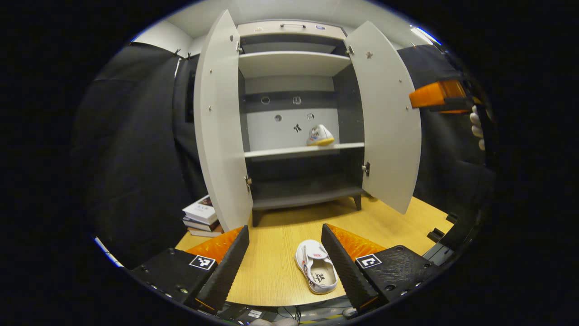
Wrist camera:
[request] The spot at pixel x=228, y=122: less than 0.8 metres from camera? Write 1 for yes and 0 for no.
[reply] 1
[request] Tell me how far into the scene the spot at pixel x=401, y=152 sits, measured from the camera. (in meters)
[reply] 0.325 metres
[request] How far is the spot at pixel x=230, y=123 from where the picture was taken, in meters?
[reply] 0.359 metres
